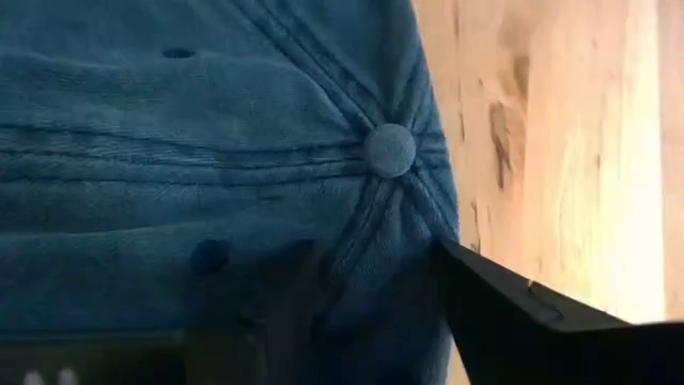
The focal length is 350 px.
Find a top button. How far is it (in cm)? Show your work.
Position in the image: (389, 150)
Edges: (381, 125), (398, 176)
Size in pixels = √((398 - 381)² + (176 - 125)²) = 54 px
Physical size ≈ 1.7 cm
Depth = focal length × physical size / size in pixels = 350 × 1.7 / 54 = 11.0 cm
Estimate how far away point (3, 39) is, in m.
0.097
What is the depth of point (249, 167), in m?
0.103
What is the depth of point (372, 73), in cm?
11.2
